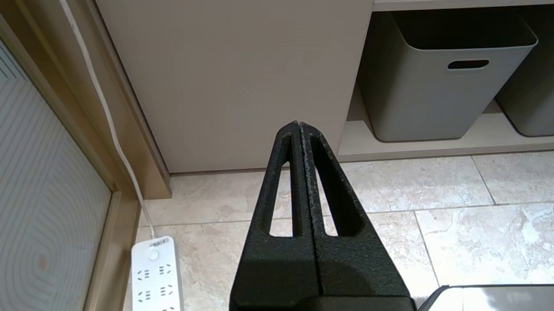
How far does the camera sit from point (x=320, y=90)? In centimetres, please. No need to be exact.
65 centimetres.
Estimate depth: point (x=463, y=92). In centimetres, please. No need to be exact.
73 centimetres.
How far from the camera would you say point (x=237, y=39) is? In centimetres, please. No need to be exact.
54 centimetres.
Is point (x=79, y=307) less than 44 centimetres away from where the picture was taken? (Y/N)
N.
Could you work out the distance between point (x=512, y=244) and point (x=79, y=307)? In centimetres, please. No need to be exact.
86 centimetres.
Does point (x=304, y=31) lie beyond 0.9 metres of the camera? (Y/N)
N.
